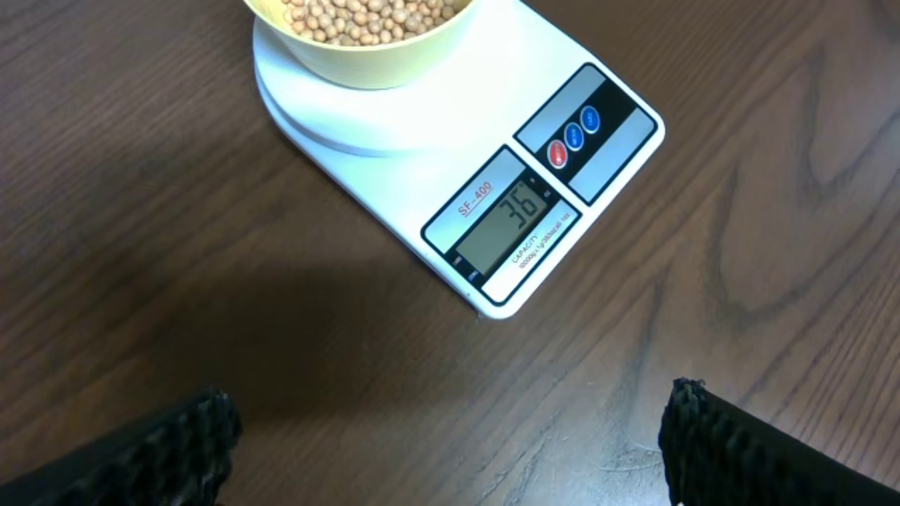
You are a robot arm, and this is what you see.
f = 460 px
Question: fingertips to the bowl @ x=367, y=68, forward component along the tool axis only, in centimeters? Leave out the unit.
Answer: 15.5

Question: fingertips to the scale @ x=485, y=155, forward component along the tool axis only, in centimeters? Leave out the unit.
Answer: 16.6

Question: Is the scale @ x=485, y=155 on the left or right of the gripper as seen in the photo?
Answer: right

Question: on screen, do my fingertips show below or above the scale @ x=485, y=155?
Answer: below

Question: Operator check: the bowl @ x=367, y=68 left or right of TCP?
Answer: left

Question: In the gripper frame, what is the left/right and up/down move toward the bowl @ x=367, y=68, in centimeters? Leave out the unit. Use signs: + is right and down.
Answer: (-3.9, -5.7)

